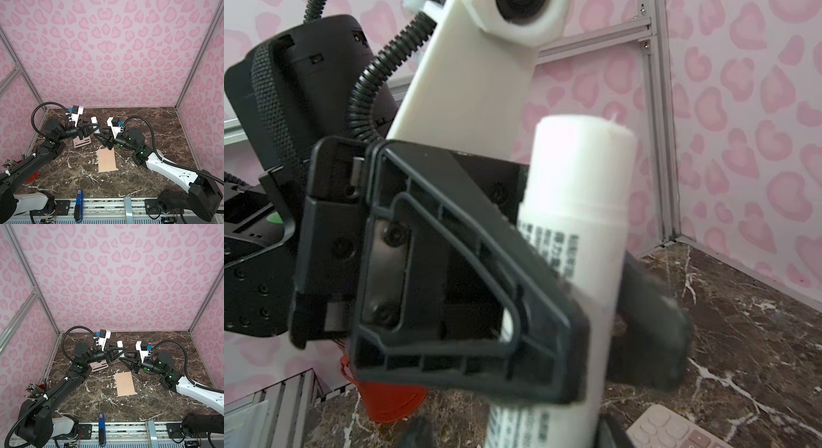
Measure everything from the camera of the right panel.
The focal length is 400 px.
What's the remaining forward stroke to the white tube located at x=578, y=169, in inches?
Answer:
Around 0.5in to go.
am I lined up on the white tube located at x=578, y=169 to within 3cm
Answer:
no
